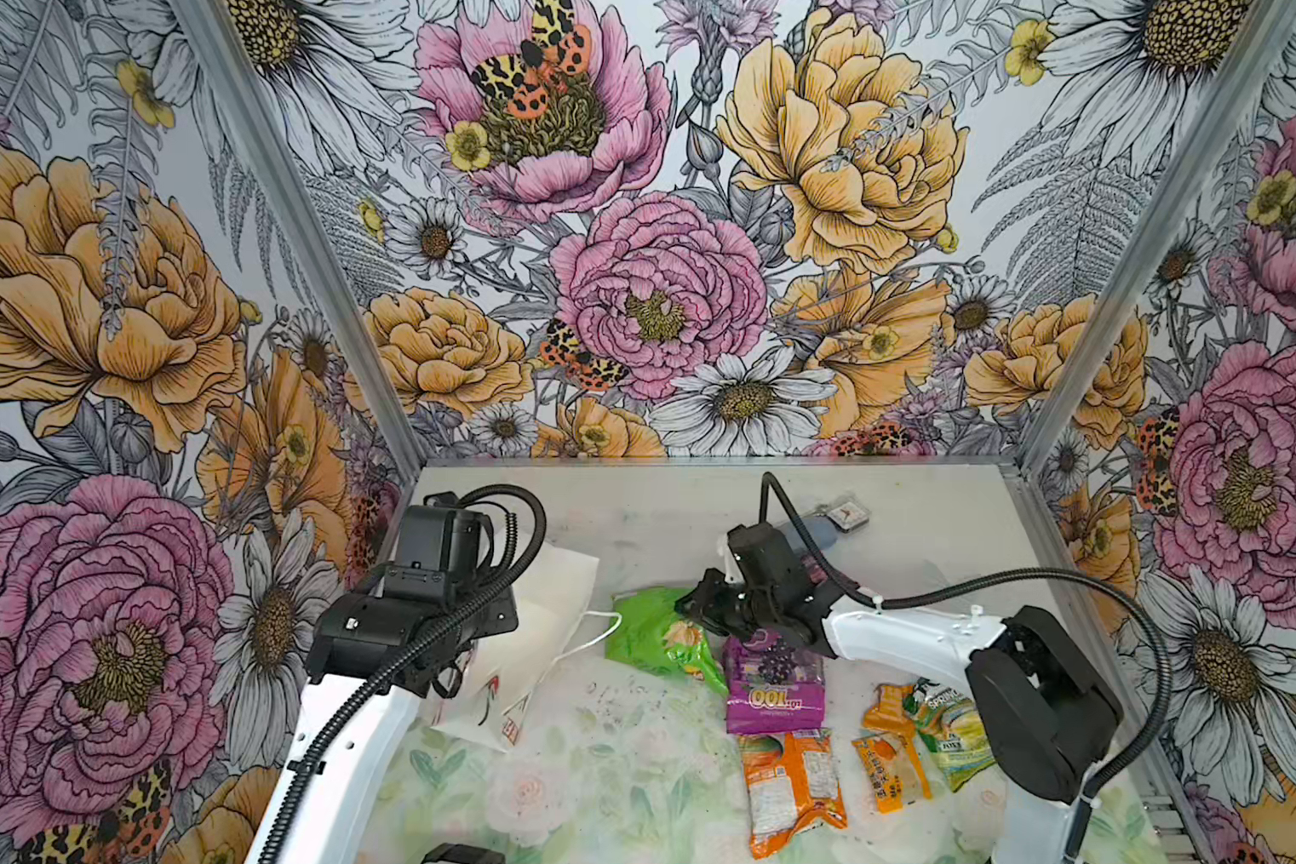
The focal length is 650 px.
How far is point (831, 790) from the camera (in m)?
0.832
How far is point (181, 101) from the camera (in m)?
0.702
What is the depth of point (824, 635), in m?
0.668
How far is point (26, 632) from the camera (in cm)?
54.1
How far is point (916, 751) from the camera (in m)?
0.884
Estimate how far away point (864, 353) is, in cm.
109.4
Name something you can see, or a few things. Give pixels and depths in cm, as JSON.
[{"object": "orange white snack packet", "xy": [794, 784], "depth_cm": 81.5}, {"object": "small orange snack packet", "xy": [891, 759], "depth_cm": 86.2}, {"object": "small white tag card", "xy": [846, 516], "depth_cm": 112.5}]
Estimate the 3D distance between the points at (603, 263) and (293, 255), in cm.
42.4
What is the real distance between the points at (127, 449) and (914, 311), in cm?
102.5
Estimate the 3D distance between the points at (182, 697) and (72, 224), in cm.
47.3
